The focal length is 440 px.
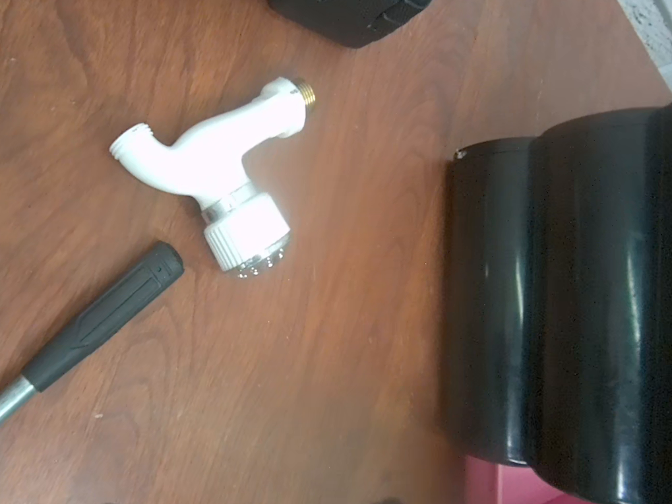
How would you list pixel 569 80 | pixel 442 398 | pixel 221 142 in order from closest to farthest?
pixel 221 142, pixel 442 398, pixel 569 80

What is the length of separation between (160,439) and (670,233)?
0.872 feet

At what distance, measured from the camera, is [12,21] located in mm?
162

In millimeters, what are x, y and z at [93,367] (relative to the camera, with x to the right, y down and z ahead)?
(-109, 49, 181)

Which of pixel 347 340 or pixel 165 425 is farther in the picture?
pixel 347 340

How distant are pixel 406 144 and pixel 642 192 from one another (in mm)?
130

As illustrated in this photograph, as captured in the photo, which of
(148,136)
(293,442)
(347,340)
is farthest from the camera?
(347,340)

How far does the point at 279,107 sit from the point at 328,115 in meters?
0.058

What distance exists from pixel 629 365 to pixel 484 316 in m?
0.074

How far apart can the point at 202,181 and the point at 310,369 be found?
0.412ft

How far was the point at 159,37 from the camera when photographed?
20.3 centimetres

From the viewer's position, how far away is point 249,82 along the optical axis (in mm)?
236

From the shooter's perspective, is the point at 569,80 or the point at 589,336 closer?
the point at 589,336

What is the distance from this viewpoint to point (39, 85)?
0.552ft

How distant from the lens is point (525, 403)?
0.946ft

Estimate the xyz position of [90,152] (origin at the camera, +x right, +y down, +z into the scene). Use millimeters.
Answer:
(-109, -42, 181)

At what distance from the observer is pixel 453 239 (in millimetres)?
331

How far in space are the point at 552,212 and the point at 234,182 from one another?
0.187 m

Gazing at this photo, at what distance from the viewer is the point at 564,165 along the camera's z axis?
27.8 centimetres

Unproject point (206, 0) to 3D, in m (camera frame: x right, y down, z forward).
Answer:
(-0.067, -0.120, 0.220)

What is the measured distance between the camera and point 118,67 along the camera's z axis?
0.190m

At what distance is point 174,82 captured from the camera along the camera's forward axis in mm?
208
